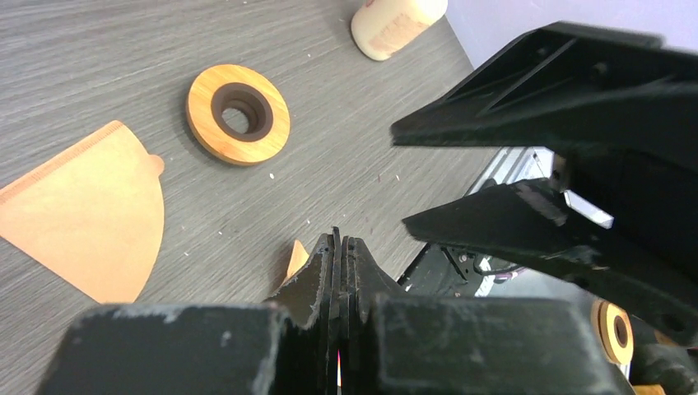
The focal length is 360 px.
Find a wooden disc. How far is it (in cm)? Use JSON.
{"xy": [229, 86], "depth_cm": 33.8}
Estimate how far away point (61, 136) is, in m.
0.27
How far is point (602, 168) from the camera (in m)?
0.15
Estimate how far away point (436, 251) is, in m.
0.50
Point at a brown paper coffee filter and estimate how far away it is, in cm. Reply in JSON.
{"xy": [81, 209], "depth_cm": 26.5}
